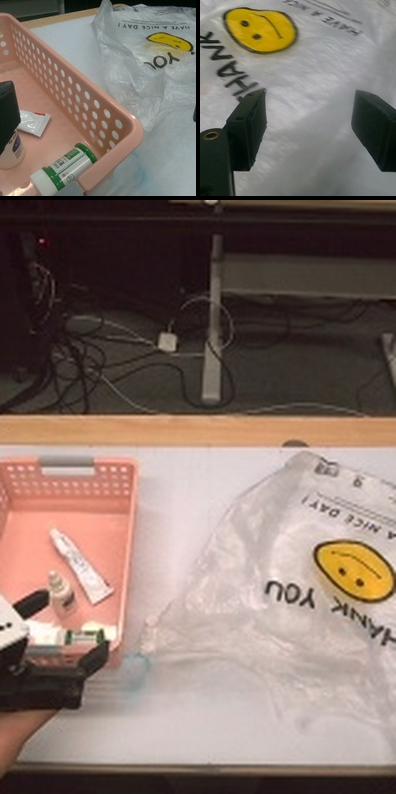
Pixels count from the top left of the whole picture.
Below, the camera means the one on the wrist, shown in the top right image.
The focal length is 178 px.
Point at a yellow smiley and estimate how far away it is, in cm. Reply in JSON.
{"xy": [260, 29], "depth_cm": 24.2}
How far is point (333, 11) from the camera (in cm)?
26.5
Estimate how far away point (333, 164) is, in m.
0.13
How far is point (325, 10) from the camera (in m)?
0.27
